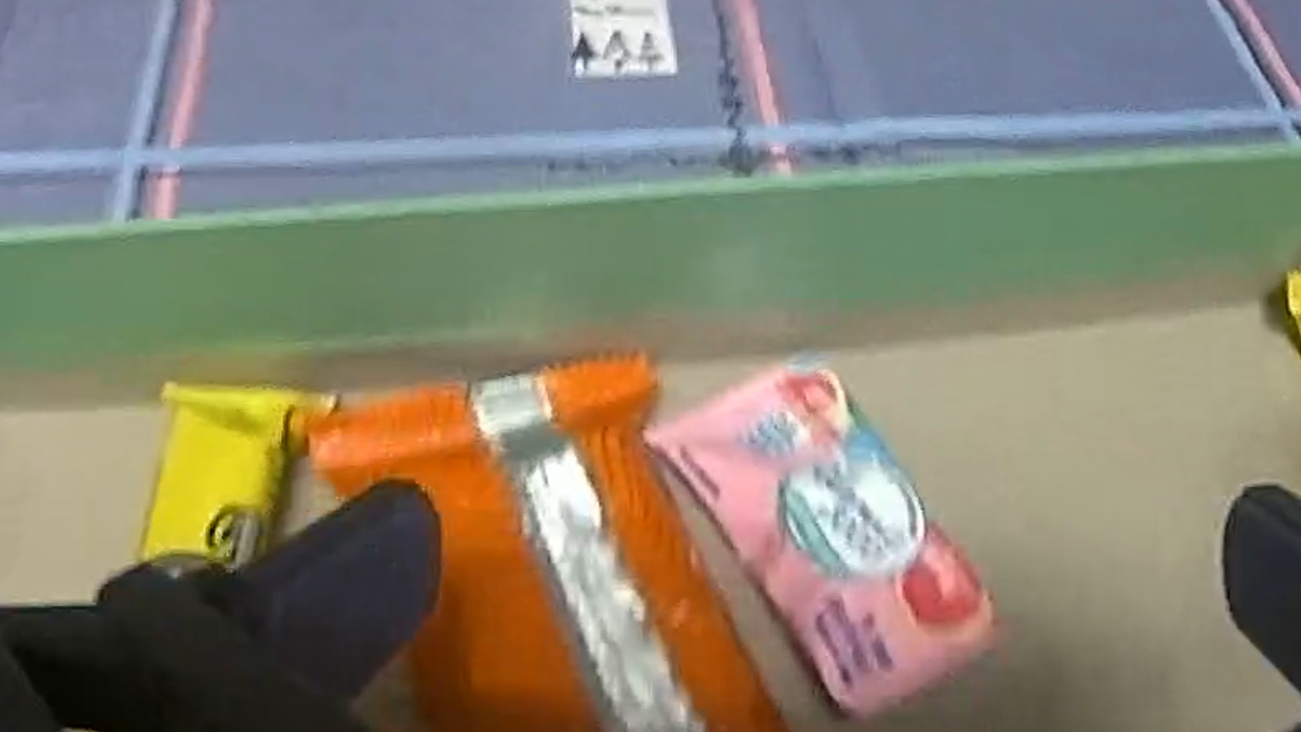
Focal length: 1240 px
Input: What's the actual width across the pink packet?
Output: 3.5 centimeters.
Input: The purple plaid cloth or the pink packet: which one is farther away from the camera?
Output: The purple plaid cloth.
